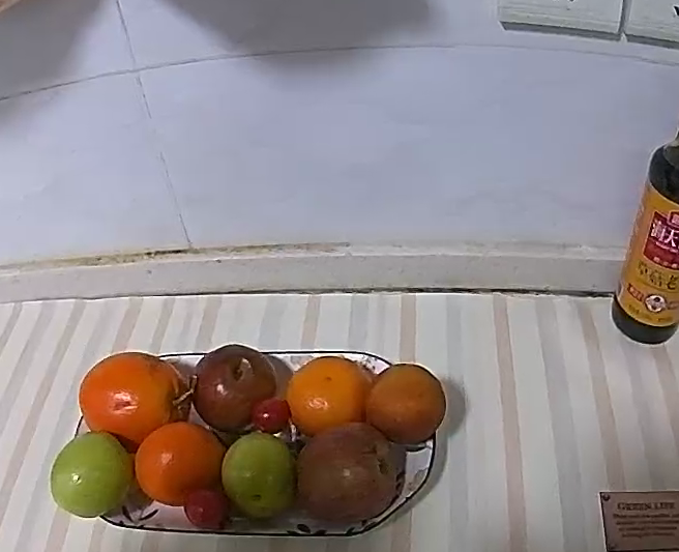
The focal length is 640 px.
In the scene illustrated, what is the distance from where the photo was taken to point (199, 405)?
441 millimetres

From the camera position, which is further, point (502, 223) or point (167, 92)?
point (502, 223)

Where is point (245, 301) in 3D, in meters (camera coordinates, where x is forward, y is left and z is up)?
(0.582, 0.085, -0.023)

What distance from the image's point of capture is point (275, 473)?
0.39 meters

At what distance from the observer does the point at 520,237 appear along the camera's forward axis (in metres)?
0.54

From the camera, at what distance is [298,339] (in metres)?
0.54

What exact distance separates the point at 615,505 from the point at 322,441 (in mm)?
216

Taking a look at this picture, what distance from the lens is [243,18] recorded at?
0.42 meters

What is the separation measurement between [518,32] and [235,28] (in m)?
0.19

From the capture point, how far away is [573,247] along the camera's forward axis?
1.778 feet

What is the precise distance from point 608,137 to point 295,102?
23.9cm

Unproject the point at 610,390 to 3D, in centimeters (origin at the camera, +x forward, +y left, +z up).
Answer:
(47.8, -21.8, -8.6)

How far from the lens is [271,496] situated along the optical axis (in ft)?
1.28

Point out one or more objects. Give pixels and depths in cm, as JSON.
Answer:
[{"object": "soy sauce bottle", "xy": [674, 213], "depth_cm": 42.3}, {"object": "oval patterned plate", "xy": [416, 469], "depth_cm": 41.7}]

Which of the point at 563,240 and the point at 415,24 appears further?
the point at 563,240

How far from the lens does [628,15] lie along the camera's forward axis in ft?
1.27

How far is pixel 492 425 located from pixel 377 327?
0.440 feet

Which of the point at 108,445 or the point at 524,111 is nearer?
the point at 108,445
